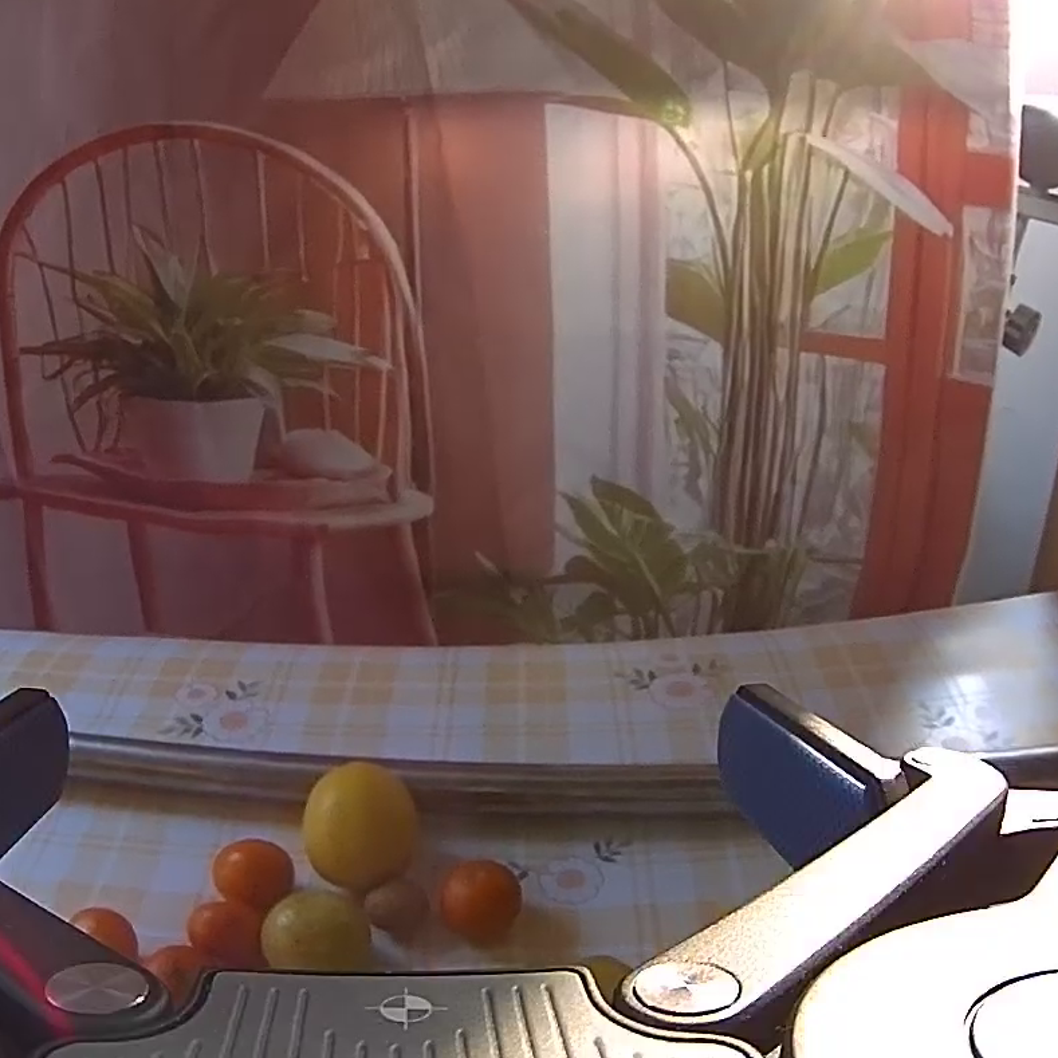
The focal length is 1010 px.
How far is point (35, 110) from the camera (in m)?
0.812
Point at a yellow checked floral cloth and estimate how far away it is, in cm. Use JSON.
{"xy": [1039, 669], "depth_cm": 53.4}
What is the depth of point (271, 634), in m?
0.994
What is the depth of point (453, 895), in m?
0.419
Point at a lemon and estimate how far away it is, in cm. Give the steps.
Position in the image: (361, 814)
Endpoints: (303, 844), (414, 807)
Size in pixels = √((414 - 303)² + (844 - 807)²) = 117 px
Actual size ≈ 5.5 cm
Distance from the camera = focal length · actual size / size in pixels = 1010 · 5.5 / 117 = 47.5 cm
